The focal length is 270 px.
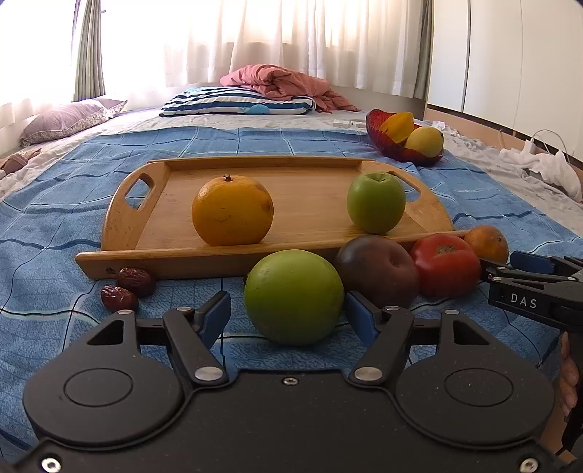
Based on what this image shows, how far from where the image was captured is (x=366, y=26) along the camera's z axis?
54.42 inches

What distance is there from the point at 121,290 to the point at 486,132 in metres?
1.559

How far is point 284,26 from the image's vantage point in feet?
4.439

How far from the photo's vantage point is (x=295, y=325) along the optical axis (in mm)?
130

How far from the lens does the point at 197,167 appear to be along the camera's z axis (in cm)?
38.6

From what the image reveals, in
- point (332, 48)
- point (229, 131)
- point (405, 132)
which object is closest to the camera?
point (405, 132)

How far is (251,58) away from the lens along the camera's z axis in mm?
1429

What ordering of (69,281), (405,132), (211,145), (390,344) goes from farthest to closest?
(405,132) > (211,145) > (69,281) > (390,344)

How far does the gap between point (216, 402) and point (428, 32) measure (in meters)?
2.189

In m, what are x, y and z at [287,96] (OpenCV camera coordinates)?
(-0.012, -0.586, 1.103)

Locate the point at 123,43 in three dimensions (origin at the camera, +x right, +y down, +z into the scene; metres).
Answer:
(-1.036, -1.152, 1.144)

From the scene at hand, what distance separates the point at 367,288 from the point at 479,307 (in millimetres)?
110

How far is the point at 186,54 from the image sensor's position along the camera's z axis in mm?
1312

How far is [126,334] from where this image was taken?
0.237 ft

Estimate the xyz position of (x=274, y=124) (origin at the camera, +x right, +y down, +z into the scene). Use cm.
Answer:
(-5.3, -35.2, 86.3)

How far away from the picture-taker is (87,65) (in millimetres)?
1029

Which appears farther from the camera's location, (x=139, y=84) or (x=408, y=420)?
(x=139, y=84)

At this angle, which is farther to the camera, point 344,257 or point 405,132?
point 405,132

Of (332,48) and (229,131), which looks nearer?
(229,131)

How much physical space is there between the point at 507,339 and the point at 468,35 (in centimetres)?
168.5

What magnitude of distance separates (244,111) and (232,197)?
3.311ft

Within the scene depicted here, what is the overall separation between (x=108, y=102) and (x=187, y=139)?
3.891 ft

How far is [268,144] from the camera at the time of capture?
563 mm
